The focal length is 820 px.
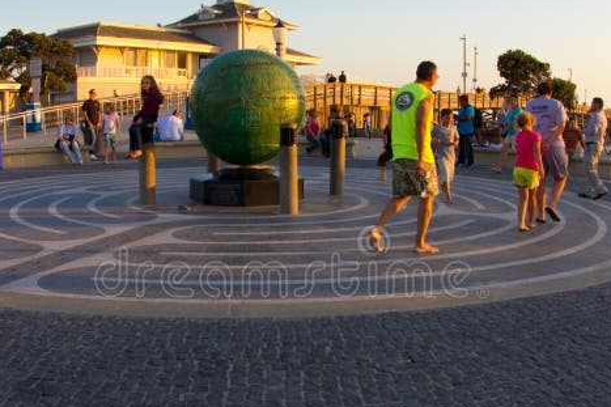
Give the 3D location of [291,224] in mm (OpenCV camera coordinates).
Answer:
(-198, 290, 11318)

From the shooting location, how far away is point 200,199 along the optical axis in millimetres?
13346

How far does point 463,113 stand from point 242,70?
9.24 meters

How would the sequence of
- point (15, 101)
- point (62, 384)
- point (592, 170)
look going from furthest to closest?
1. point (15, 101)
2. point (592, 170)
3. point (62, 384)

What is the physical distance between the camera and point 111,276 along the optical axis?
7994 millimetres

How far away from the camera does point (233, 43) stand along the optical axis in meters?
53.7

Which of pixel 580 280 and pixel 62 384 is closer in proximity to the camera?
pixel 62 384

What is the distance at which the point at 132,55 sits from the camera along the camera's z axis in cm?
5022

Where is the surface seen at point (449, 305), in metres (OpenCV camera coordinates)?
(1.22, 0.87, 6.96)

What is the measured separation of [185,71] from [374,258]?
45.4 meters

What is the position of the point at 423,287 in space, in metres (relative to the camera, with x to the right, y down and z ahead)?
(1.09, 0.78, 7.63)

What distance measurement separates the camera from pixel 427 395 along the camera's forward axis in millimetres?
4890

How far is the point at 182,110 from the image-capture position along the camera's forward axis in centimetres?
3830

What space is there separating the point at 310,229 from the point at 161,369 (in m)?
5.67

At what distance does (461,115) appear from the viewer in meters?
20.6

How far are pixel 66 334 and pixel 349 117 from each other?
29661 mm

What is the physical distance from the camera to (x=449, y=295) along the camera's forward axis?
732 cm

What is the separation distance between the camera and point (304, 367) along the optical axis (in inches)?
212

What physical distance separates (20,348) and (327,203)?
26.8 feet

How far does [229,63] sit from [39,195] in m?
4.72

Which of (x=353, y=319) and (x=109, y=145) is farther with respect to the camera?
(x=109, y=145)

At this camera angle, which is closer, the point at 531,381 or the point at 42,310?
the point at 531,381

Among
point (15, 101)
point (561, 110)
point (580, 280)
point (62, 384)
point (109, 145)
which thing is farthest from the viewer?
point (15, 101)
